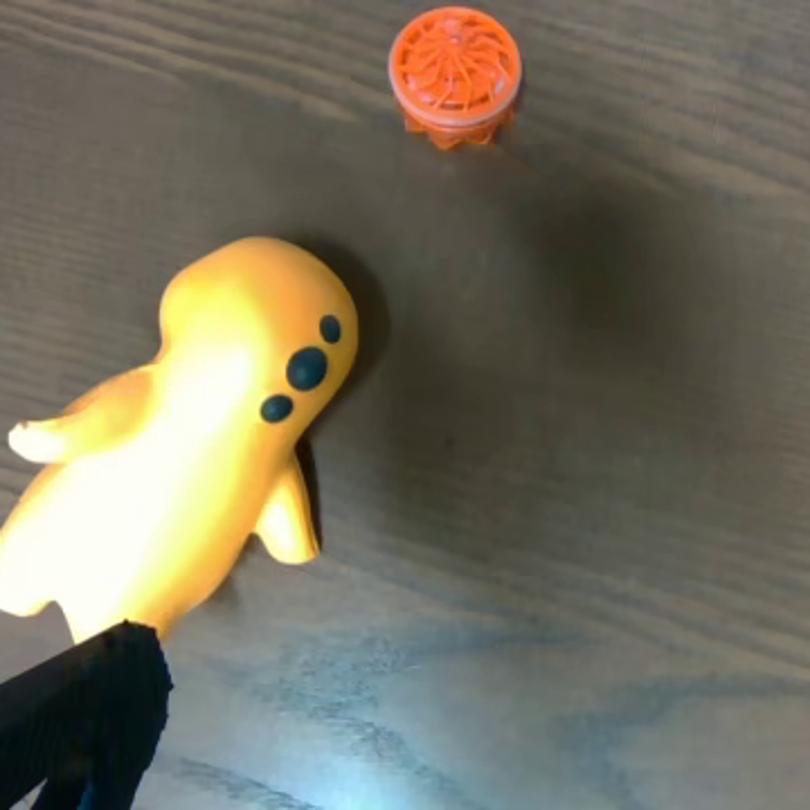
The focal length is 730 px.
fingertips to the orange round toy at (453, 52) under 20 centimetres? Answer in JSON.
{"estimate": false}
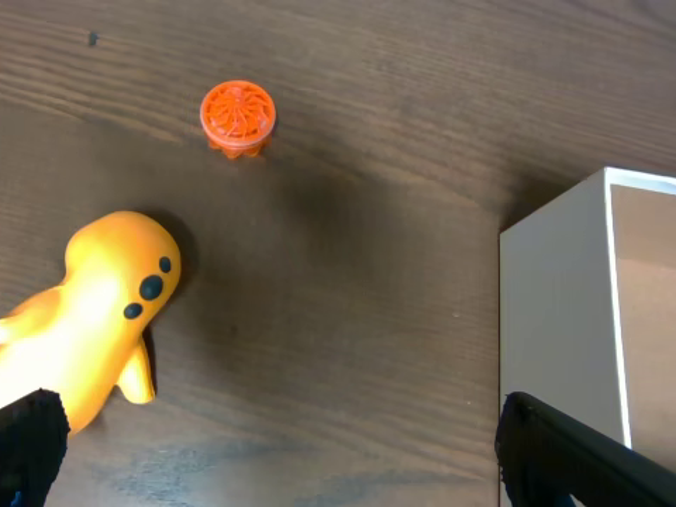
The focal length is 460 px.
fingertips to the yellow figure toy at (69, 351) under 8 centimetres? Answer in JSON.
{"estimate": false}
